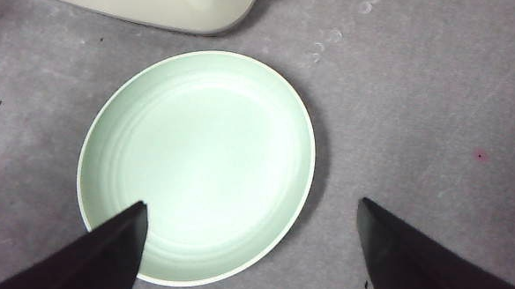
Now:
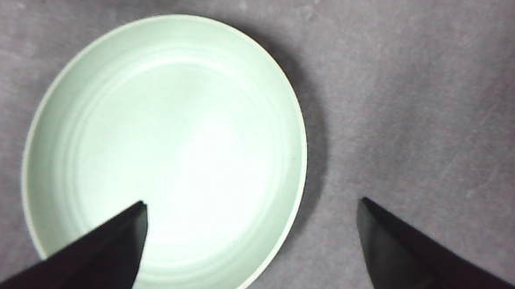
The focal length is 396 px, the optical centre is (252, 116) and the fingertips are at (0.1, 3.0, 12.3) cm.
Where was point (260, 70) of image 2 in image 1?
[280, 93]
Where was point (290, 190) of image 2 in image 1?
[299, 187]
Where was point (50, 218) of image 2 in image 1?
[97, 203]
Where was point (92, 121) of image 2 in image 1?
[137, 130]
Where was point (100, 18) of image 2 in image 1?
[148, 54]
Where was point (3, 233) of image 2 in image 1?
[46, 222]
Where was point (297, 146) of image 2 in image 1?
[307, 153]
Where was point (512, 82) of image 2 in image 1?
[470, 114]
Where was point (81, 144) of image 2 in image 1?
[127, 149]
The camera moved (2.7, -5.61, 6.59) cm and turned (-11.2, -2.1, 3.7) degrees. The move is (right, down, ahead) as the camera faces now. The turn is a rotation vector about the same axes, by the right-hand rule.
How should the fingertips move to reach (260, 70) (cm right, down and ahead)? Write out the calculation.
Same point in image 1: (280, 93)
Lens distortion: small
With the camera's turn undone = (280, 93) rotated by (11.2, 2.1, -3.7) degrees = (292, 11)
Shift in y = 11 - 70 = -59 px
Pixels from centre = 11 - 116 = -105 px
Depth = (focal length · move down - pixels from centre · move ahead) / shift = (396 · (-5.61) - (-105) · 6.59) / (-59) = (-2221.56 - (-691.95)) / (-59) = -1529.61 / (-59) = 25.9 cm
Right of the camera = (x - centre x) · depth / focal length = (260 - 252) · 25.9 / 396 = 0.5 cm
Down from the camera = (y - centre y) · depth / focal length = (70 - 116) · 25.9 / 396 = -3.0 cm
From the fingertips = (right, down, depth) - fingertips = (0.5, -3.0, 25.9) - (0.1, 3.0, 12.3) = (0.4, -6.0, 13.6) cm
Between the fingers? no
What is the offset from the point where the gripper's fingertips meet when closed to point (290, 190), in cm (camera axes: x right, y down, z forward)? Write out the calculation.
Same point in image 1: (299, 187)
Lens distortion: small
With the camera's turn undone = (299, 187) rotated by (11.2, 2.1, -3.7) degrees = (315, 105)
Shift in y = 105 - 190 = -85 px
Pixels from centre = 105 - 116 = -11 px
Depth = (focal length · move down - pixels from centre · move ahead) / shift = (396 · (-5.61) - (-11) · 6.59) / (-85) = (-2221.56 - (-72.49)) / (-85) = -2149.07 / (-85) = 25.3 cm
Right of the camera = (x - centre x) · depth / focal length = (290 - 252) · 25.3 / 396 = 2.4 cm
Down from the camera = (y - centre y) · depth / focal length = (190 - 116) · 25.3 / 396 = 4.7 cm
From the fingertips = (right, down, depth) - fingertips = (2.4, 4.7, 25.3) - (0.1, 3.0, 12.3) = (2.3, 1.7, 13.0) cm
Between the fingers? no
